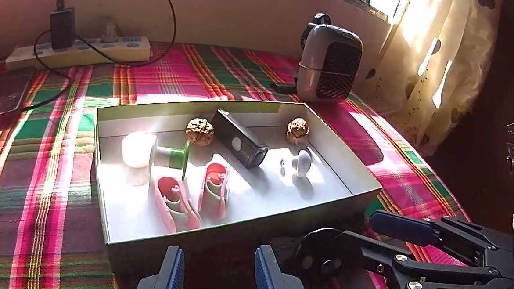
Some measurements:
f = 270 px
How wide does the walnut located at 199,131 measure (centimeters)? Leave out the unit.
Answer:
2.6
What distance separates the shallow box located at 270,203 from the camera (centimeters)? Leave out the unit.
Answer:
23.0
